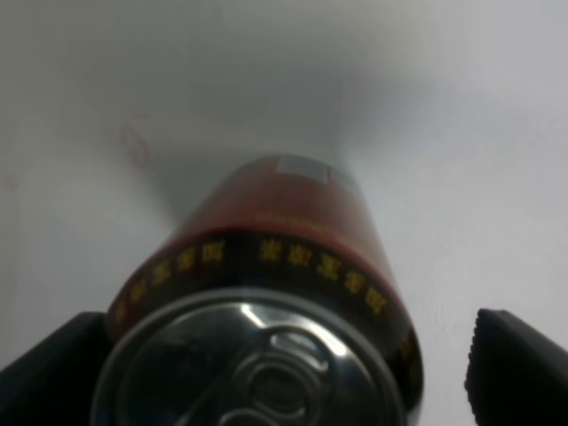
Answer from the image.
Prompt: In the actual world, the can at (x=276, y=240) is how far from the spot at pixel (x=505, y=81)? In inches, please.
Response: The can at (x=276, y=240) and the spot at pixel (x=505, y=81) sit about 4 inches from each other.

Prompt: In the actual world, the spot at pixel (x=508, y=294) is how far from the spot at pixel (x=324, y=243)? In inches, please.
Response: The spot at pixel (x=508, y=294) and the spot at pixel (x=324, y=243) sit about 4 inches from each other.

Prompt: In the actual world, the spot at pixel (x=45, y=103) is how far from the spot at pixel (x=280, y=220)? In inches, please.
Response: The spot at pixel (x=45, y=103) and the spot at pixel (x=280, y=220) sit about 4 inches from each other.

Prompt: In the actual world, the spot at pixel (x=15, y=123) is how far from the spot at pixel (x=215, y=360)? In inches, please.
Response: The spot at pixel (x=15, y=123) and the spot at pixel (x=215, y=360) sit about 5 inches from each other.

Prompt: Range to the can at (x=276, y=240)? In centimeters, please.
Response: The z-distance from the camera to the can at (x=276, y=240) is 9 centimeters.

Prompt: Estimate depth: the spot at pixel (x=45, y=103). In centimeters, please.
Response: The spot at pixel (x=45, y=103) appears at a camera distance of 17 centimeters.

